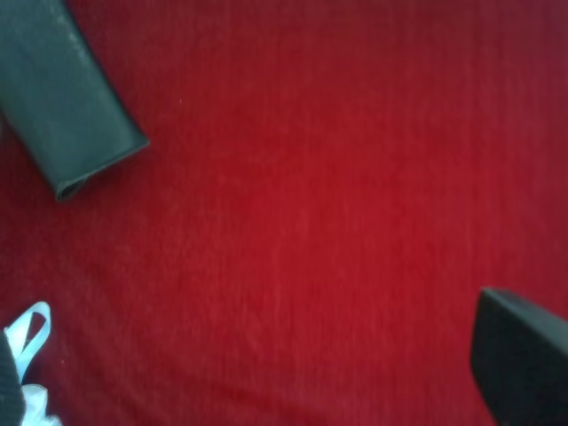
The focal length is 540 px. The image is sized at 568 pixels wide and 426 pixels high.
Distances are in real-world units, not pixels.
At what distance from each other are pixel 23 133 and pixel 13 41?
64 mm

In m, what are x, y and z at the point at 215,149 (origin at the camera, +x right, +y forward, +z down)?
(-0.054, 0.398, -0.055)

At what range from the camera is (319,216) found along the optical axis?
39.8 cm

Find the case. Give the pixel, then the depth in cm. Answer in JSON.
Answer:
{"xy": [65, 110], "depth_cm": 36.3}

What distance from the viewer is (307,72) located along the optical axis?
1.355 ft

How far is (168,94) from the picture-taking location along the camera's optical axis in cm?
40.0

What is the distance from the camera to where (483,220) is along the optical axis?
40.9 centimetres

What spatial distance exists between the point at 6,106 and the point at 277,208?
19.3cm

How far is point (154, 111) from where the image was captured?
398 millimetres

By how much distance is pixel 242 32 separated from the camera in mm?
413

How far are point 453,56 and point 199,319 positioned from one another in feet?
0.909

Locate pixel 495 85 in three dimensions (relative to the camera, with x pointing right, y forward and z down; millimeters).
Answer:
(159, 425, -107)

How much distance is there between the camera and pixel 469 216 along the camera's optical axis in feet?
1.339

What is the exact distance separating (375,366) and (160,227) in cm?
18.2

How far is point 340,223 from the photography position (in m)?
0.399
